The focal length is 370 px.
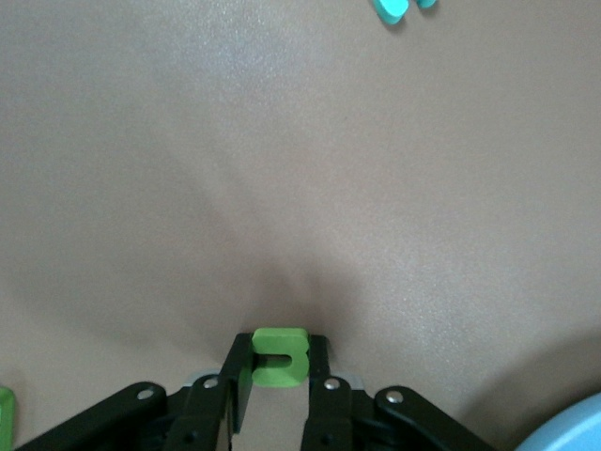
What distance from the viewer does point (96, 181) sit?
14.9 centimetres

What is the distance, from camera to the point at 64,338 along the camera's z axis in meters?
0.157

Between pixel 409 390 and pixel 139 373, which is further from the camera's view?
pixel 139 373

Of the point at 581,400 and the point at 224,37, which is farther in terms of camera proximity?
the point at 581,400

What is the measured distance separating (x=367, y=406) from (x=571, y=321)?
10.8 centimetres

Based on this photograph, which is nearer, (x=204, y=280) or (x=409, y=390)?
(x=409, y=390)

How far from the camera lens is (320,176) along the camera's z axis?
149 millimetres

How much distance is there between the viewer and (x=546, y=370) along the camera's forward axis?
0.161 metres

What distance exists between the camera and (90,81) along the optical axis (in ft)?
0.472

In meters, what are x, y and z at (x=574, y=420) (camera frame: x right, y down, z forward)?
(0.111, 0.079, 0.149)

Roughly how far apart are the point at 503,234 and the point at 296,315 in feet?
0.310

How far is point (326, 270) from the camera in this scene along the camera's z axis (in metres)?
0.154

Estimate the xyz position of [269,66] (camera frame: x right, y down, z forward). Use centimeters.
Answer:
(-1.3, -6.5, 14.4)

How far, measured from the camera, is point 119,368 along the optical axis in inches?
6.25

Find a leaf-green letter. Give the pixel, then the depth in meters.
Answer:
[281, 352], 0.149 meters

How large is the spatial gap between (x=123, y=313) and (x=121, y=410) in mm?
62

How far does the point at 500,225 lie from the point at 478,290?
0.096ft

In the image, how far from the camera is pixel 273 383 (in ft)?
0.486
